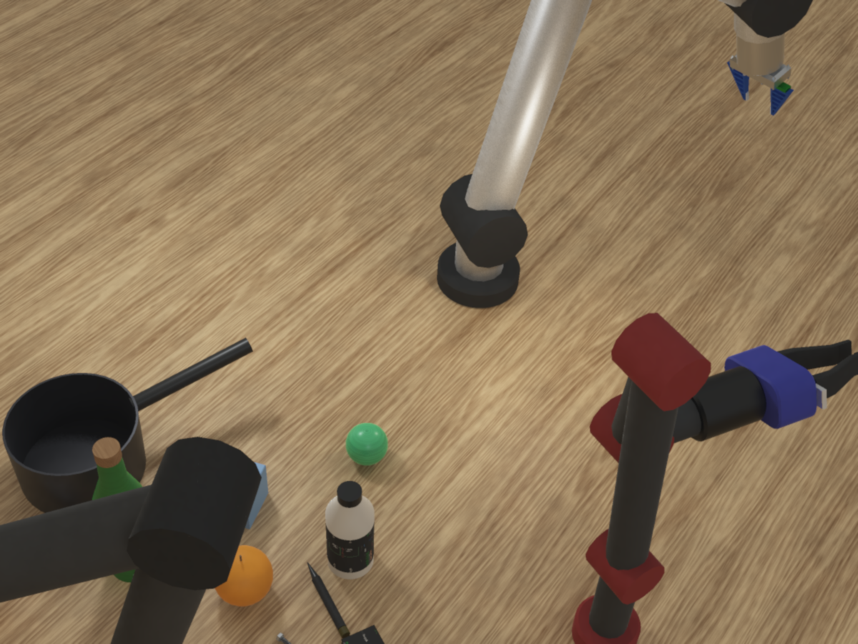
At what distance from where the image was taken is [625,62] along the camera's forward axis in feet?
7.601

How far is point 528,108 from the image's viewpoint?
161.3 centimetres

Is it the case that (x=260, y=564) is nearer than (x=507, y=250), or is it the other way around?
(x=260, y=564)

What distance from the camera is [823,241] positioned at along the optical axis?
1970 millimetres

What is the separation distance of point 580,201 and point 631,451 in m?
0.939

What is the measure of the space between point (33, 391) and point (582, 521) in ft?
2.434

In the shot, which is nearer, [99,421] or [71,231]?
[99,421]

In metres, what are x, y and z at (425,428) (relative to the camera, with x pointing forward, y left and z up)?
(1.659, 0.004, -0.149)

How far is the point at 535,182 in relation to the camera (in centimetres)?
204.9

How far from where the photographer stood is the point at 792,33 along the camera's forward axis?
241.4 cm

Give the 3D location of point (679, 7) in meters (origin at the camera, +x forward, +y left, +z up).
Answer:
(2.467, -0.521, 0.654)

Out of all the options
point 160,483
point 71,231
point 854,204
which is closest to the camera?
point 160,483

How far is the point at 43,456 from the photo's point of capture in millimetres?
1594

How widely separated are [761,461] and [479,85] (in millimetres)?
951

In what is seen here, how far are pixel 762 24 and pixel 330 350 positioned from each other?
30.09 inches

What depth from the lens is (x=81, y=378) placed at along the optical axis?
1583 millimetres

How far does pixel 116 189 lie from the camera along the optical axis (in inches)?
78.34

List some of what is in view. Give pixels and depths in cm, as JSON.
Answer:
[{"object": "ball", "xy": [367, 444], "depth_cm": 157.1}, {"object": "pot", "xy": [81, 418], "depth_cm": 163.8}]
